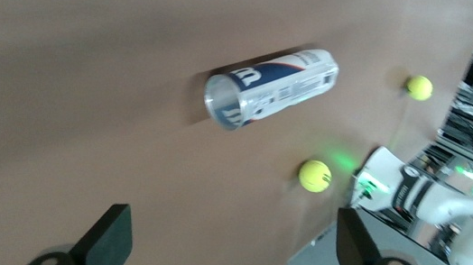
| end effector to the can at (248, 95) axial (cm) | 27 |
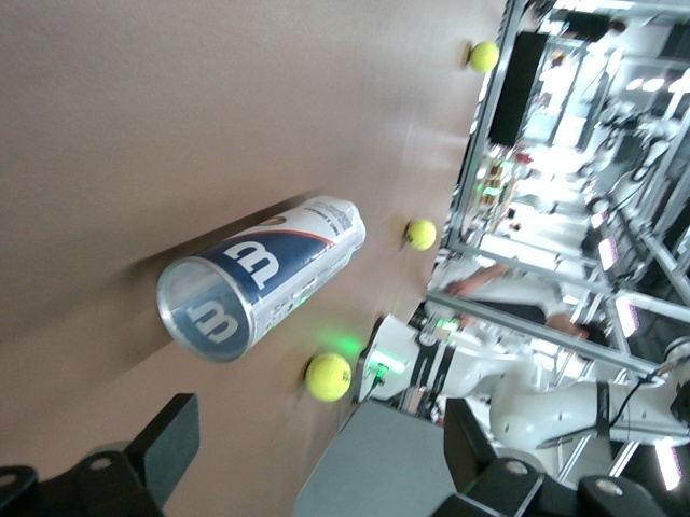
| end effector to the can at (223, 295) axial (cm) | 10 |
